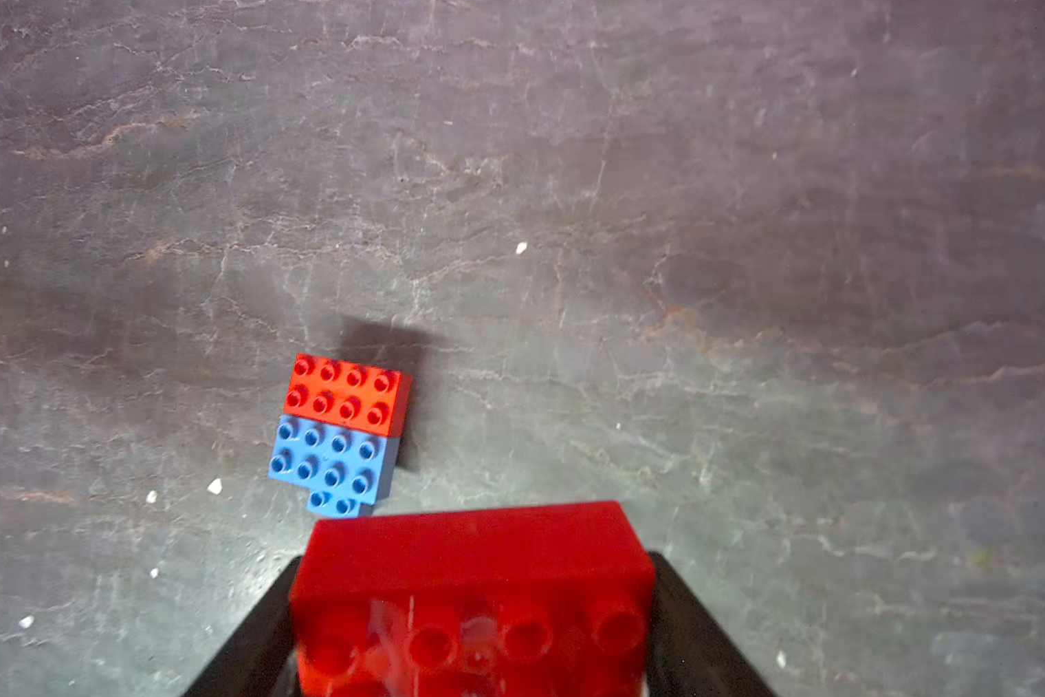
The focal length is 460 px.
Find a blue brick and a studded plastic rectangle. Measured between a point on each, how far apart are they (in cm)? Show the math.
Blue brick: at (337, 461), depth ~ 24.2 cm
Studded plastic rectangle: at (337, 392), depth ~ 25.0 cm
Offset in the image plane ~ 3.2 cm
Depth offset = 25.0 - 24.2 = 0.8 cm
Distance = sqrt(offset in the image plane**2 + depth offset**2) = sqrt(3.2**2 + 0.8**2) = 3.3 cm
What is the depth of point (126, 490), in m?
0.309
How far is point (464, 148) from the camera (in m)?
0.303
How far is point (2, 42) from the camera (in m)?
0.422
